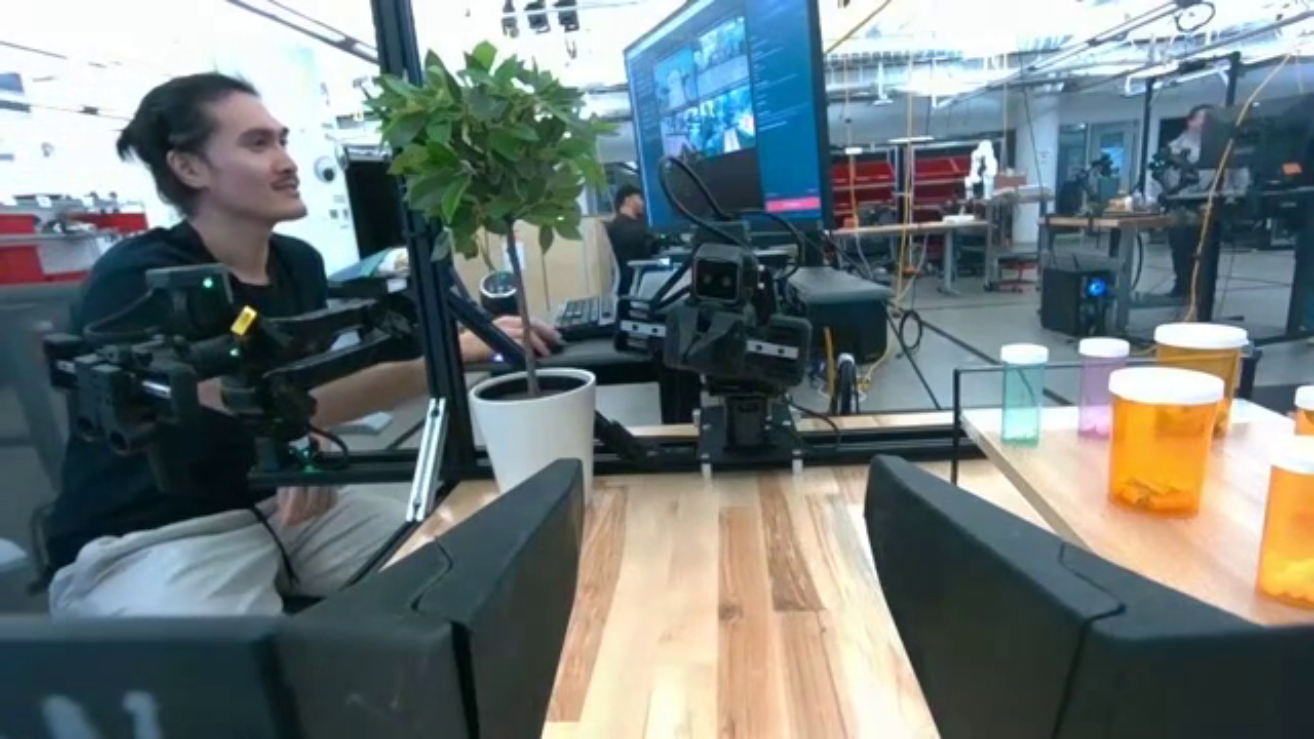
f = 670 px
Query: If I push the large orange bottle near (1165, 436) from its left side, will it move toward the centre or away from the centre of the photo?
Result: away from the centre
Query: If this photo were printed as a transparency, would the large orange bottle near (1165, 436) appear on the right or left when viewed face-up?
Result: right
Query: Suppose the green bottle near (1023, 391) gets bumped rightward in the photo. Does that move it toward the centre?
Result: no
